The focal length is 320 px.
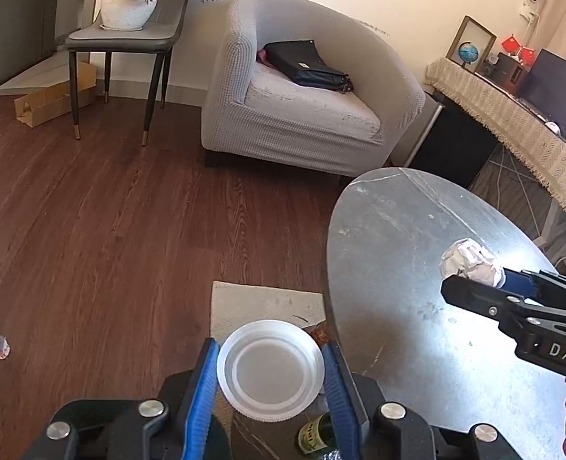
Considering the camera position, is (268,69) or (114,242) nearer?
(114,242)

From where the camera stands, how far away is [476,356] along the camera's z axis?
20.4 cm

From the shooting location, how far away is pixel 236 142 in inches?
41.49

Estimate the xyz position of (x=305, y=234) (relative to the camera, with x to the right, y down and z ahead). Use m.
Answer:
(0.075, 0.014, 1.067)

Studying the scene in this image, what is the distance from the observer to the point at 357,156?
3.737ft

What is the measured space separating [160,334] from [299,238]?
0.541 metres

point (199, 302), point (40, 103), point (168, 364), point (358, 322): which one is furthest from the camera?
point (40, 103)

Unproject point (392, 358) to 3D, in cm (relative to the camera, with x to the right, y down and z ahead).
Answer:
(6.9, 7.8, 18.2)

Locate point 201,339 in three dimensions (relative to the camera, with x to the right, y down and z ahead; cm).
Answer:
(-18.5, 24.6, 68.9)

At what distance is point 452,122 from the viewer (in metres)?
1.406

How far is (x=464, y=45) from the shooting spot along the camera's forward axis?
4.299 feet

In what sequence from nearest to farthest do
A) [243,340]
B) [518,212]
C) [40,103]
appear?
[243,340] → [40,103] → [518,212]

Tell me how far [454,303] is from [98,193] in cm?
102.7

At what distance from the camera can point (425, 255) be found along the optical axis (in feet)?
0.898

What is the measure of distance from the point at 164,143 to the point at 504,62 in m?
1.783

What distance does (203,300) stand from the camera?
2.509ft

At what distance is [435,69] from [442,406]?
69.38 inches

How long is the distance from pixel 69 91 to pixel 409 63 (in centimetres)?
174.4

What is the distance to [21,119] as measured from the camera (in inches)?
42.49

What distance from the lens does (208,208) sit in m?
1.016

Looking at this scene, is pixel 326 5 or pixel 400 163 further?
pixel 400 163

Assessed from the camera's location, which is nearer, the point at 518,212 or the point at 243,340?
the point at 243,340

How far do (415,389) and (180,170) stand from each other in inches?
43.06
